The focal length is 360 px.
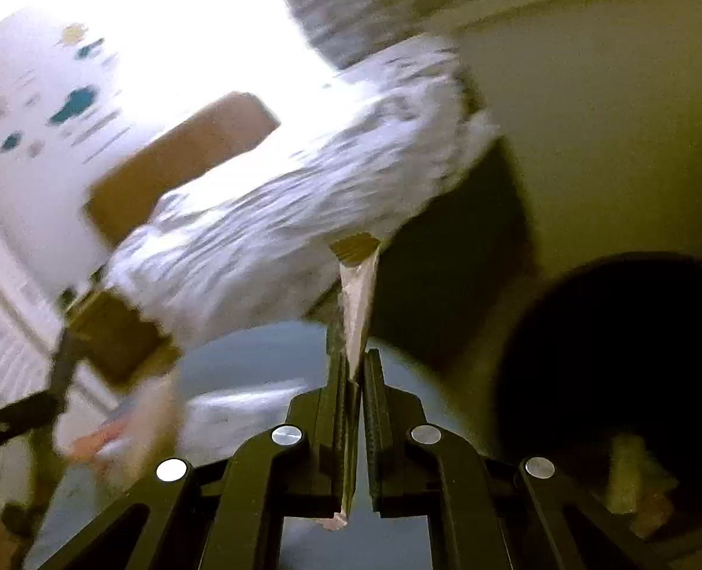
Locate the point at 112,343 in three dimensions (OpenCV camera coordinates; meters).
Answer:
(-1.395, 0.349, 1.798)

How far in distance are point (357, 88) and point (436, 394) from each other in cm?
216.5

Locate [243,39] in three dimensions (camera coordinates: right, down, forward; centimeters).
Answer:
(-78.9, -180.8, 216.4)

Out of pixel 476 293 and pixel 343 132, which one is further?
pixel 343 132

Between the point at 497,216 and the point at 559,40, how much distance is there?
2.205 feet

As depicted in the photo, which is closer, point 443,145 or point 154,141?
point 443,145

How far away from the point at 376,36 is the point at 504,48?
1617 mm

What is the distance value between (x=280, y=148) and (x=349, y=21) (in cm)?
87.4

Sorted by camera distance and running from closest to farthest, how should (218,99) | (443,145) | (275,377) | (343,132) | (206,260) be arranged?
(275,377), (443,145), (206,260), (343,132), (218,99)

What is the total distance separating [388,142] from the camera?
120.2cm

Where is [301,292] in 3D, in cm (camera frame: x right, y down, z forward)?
(-9.0, 1.3, 66.1)

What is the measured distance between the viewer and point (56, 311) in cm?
181.7

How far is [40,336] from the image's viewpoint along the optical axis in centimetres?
121.6

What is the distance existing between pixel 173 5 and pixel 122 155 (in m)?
1.28

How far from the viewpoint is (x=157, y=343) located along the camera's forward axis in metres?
1.96

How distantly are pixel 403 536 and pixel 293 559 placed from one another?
7.7cm

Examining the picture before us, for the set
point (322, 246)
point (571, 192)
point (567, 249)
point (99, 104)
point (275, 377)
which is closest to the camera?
point (275, 377)

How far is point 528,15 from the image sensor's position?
315 mm

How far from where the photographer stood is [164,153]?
2.18 meters

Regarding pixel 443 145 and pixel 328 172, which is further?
pixel 328 172

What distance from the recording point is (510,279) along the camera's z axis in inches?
39.59

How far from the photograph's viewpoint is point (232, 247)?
3.729 feet

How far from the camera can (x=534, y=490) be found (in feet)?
0.21
